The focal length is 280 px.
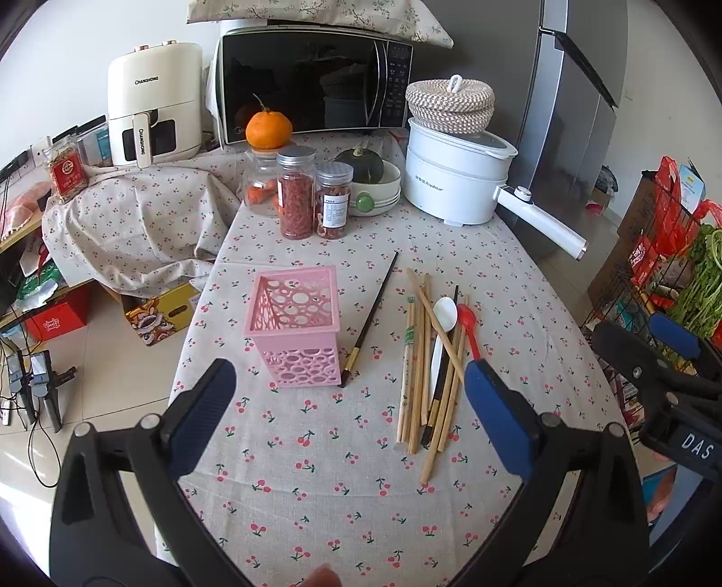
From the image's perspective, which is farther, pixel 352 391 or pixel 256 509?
pixel 352 391

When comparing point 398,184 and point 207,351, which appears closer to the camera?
point 207,351

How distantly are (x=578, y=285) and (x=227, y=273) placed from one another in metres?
1.317

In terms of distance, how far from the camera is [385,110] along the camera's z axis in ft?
1.921

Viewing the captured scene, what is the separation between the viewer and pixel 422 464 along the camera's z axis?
21.9cm

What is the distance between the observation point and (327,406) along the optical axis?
263mm

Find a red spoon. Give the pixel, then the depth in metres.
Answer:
(469, 328), 0.337 metres

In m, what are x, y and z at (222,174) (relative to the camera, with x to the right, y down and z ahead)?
(-0.281, -0.242, 0.539)

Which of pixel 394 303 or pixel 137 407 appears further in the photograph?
pixel 137 407

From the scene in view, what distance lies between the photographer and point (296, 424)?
24.4cm

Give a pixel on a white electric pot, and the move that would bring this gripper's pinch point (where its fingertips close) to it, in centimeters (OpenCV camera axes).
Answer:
[456,176], offset (19.4, -22.8, 31.8)

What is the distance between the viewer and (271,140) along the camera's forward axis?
0.413 metres

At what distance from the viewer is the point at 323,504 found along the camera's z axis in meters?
0.187

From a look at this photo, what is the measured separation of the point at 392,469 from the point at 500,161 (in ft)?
1.637

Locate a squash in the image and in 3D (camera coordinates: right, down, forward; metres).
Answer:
(368, 181), at (0.036, -0.187, 0.483)

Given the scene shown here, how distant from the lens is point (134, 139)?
35.9 centimetres

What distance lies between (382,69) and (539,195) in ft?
1.699

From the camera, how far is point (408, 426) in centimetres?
24.6

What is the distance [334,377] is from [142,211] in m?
0.526

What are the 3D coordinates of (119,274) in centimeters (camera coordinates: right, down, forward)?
(-53.7, -2.2, 48.6)

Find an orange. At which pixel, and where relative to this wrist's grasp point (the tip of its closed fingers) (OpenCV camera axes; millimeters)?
(269, 129), offset (-133, -293, 269)

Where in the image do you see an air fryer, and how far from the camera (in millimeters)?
(154,104), 370 millimeters

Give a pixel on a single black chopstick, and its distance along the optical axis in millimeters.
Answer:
(367, 323), 339 millimeters
